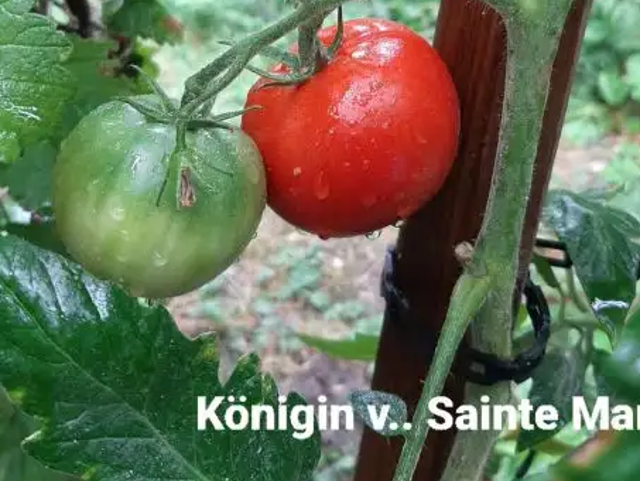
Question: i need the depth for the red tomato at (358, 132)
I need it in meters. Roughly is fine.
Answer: about 0.41 meters

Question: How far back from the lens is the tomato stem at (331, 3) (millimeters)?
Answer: about 387 millimeters

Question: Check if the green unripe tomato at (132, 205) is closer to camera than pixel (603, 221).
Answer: yes

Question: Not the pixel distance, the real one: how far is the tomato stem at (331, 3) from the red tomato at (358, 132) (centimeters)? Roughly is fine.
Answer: about 4 centimeters

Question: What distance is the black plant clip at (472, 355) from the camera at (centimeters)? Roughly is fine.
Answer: about 45 centimeters

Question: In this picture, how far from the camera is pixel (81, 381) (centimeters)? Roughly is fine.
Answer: about 39 centimeters

